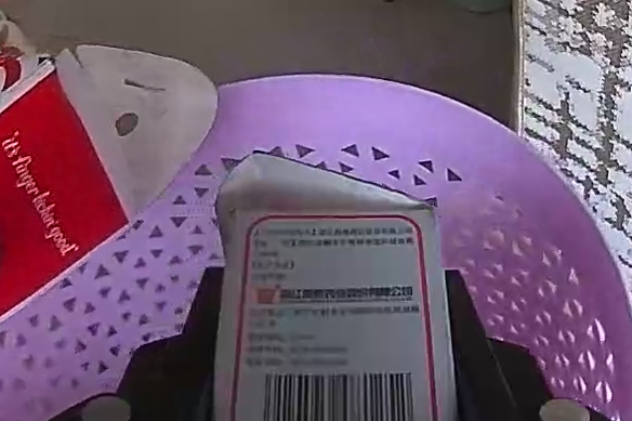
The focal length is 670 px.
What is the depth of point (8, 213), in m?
0.140
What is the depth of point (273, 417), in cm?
8.6
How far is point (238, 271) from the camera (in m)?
0.103
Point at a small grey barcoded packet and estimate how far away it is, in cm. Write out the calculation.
Position in the image: (334, 331)
Opposite edges: (217, 337), (450, 344)
Apparent size = √((450 - 217)² + (344 - 337)²) = 233 px
Physical size ≈ 3.5 cm
Distance from the camera = focal length × physical size / apparent size = 670 × 3.5 / 233 = 10.1 cm
